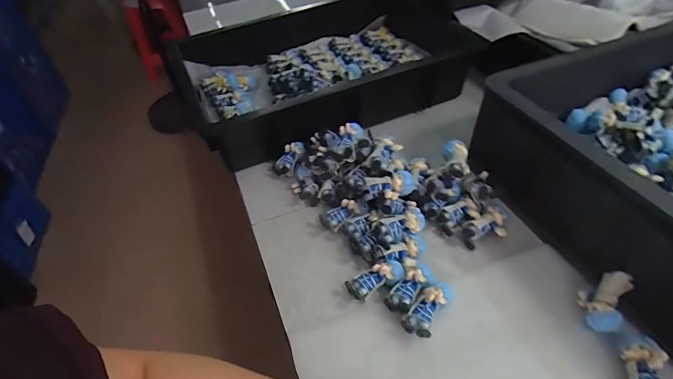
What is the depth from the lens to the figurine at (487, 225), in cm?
42.4
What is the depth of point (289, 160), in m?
0.524
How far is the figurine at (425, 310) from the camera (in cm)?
36.5
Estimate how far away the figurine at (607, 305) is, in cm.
35.0
